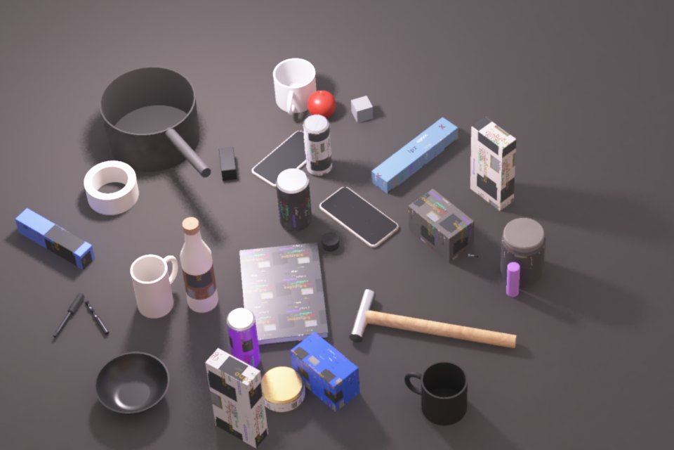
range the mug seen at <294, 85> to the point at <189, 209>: 0.4 m
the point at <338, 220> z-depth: 3.6 m
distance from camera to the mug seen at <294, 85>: 3.9 m
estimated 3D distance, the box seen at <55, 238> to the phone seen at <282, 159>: 0.5 m
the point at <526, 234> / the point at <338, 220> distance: 0.4 m
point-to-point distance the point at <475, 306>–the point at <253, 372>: 0.5 m
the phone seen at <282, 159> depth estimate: 3.7 m
